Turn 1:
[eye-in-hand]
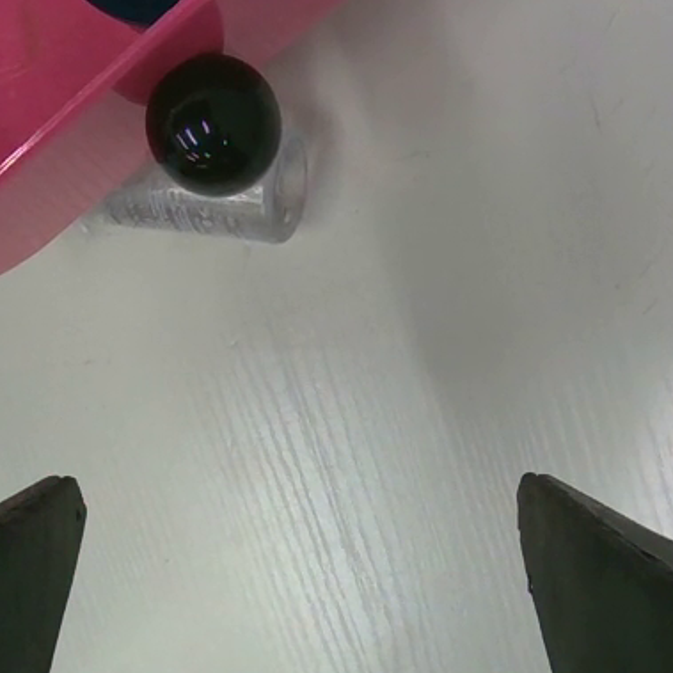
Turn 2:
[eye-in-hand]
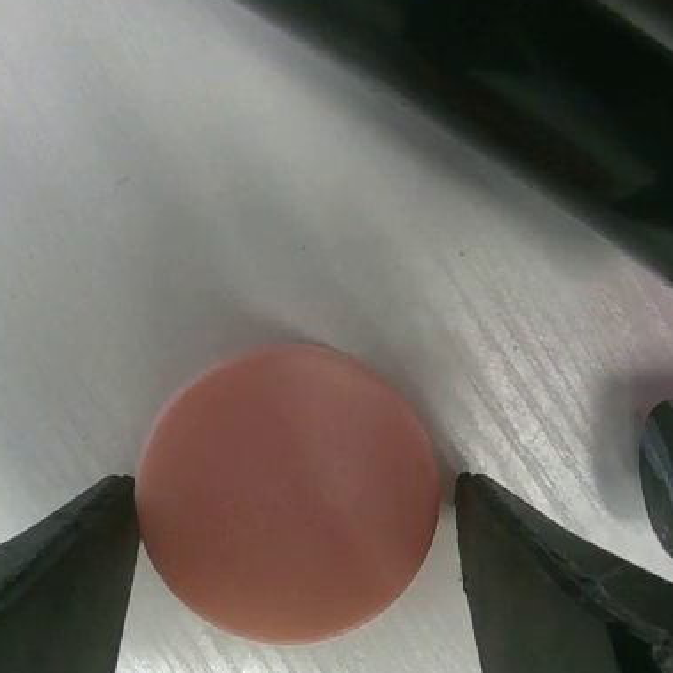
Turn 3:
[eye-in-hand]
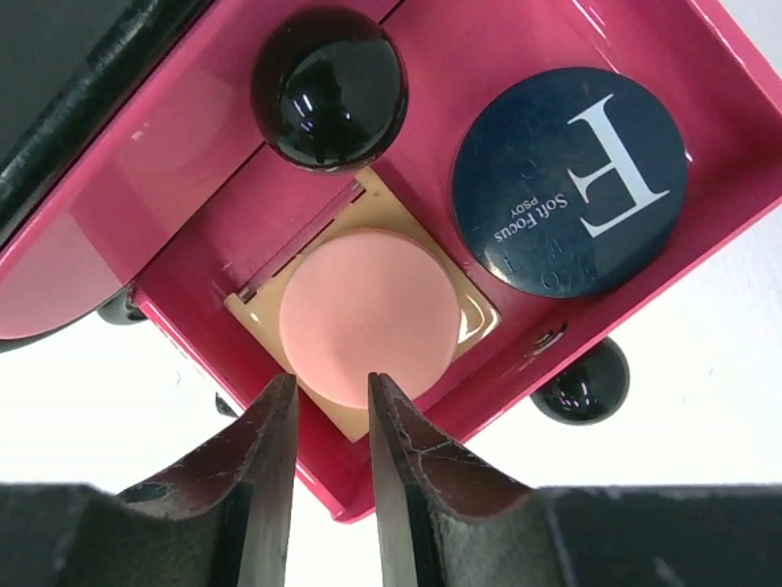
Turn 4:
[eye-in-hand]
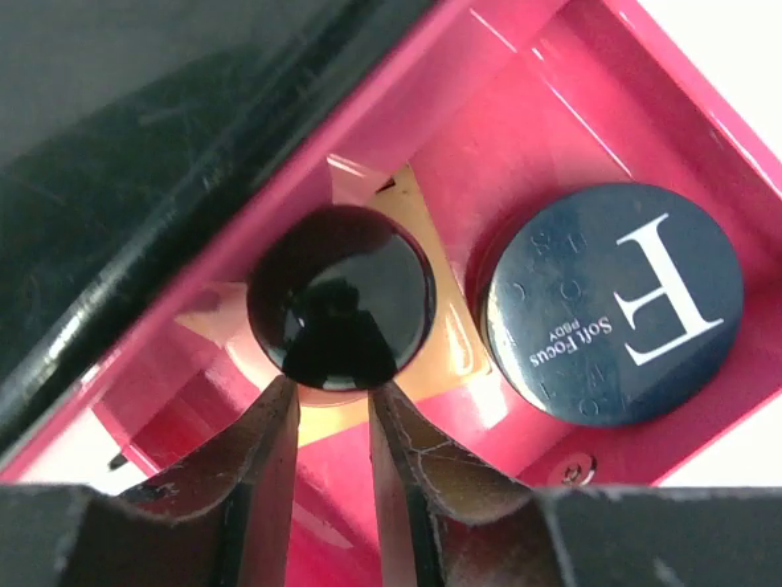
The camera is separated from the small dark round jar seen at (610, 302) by 14.3 centimeters.
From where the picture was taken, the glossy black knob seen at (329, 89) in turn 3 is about 10.1 centimeters away.
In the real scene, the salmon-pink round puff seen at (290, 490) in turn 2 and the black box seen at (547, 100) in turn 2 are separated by 7.5 centimeters, point to point.
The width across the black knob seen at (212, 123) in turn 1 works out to 2.9 centimeters.
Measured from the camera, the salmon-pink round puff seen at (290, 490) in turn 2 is 13.7 centimeters away.
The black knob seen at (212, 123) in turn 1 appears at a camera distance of 16.4 centimeters.
